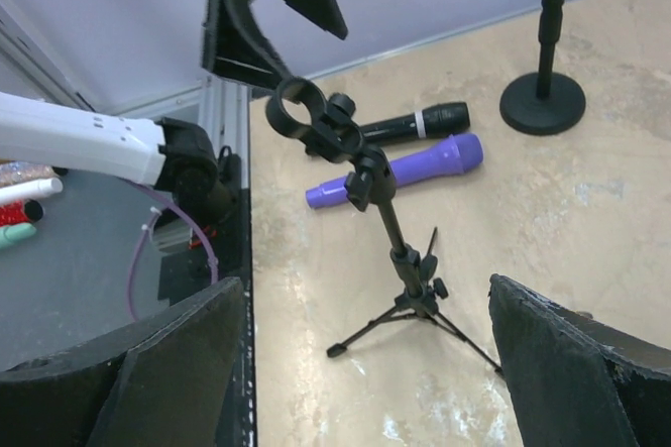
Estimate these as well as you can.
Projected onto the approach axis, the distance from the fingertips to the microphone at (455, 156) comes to 33.6 centimetres.
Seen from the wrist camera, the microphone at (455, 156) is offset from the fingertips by 10.7 centimetres to the right.
